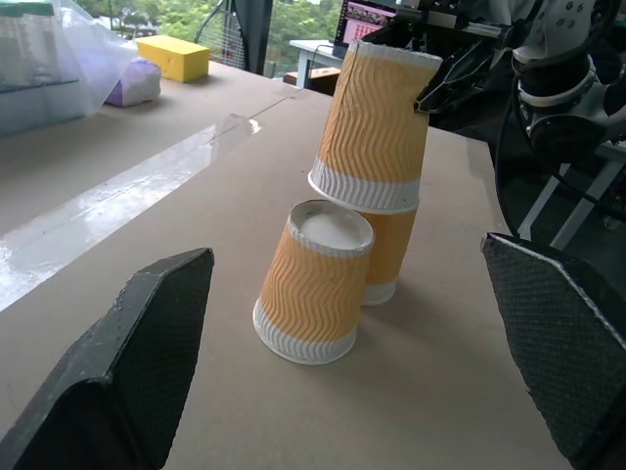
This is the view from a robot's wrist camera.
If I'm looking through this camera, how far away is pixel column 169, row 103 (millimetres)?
581mm.
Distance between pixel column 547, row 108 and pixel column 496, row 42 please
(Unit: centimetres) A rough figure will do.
19cm.
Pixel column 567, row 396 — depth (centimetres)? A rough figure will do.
7cm.
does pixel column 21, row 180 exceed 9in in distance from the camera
Yep.
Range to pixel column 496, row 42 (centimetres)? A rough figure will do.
22cm.
